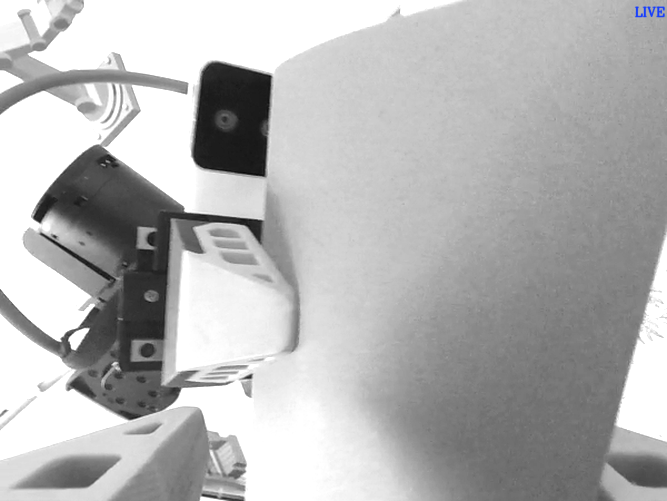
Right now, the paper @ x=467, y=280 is 4.5 centimetres from the gripper tips.
